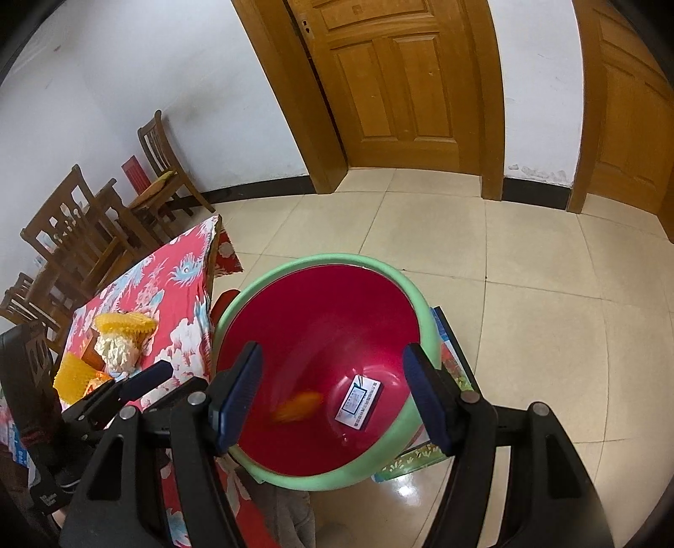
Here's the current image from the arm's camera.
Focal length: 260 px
<question>Estimate depth: pixel (429, 193).</question>
<answer>From the viewpoint of this photo, pixel (429, 193) is 114.0 cm away.</answer>
<question>depth of pixel (426, 147)</question>
<answer>The photo places pixel (426, 147) at a depth of 116.6 cm.</answer>
<question>Which is closer to the camera if you compare pixel (529, 248) and pixel (308, 150)?</question>
<answer>In the comparison between pixel (529, 248) and pixel (308, 150), the closer to the camera is pixel (529, 248).</answer>
<question>Is pixel (293, 379) or is pixel (292, 245) the farther one from the camera?</question>
<answer>Depth comparison of pixel (293, 379) and pixel (292, 245): the farther is pixel (292, 245).</answer>
<question>Pixel (365, 150) — depth?</question>
<answer>The range from the camera to pixel (365, 150) is 135.1 cm.</answer>
